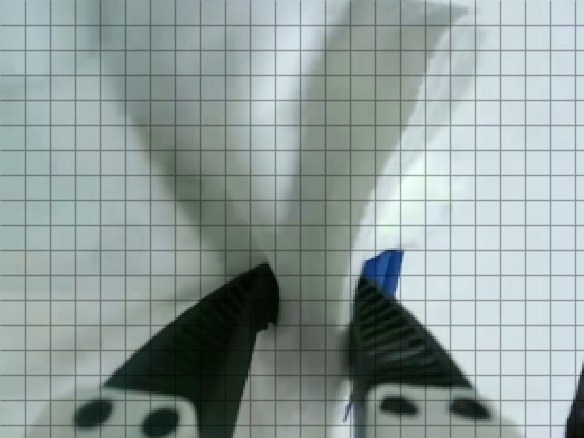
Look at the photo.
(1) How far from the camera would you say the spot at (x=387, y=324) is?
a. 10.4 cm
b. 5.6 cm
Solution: a
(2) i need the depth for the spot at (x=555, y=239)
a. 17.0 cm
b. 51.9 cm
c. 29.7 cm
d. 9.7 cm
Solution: c
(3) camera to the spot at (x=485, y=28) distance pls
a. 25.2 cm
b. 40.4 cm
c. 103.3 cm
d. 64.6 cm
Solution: a
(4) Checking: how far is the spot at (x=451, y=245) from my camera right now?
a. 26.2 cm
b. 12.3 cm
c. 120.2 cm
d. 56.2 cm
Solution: a
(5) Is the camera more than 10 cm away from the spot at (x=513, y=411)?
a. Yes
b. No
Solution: a
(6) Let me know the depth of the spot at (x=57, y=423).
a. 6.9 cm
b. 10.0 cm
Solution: a
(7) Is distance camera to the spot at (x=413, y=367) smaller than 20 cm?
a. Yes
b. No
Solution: a
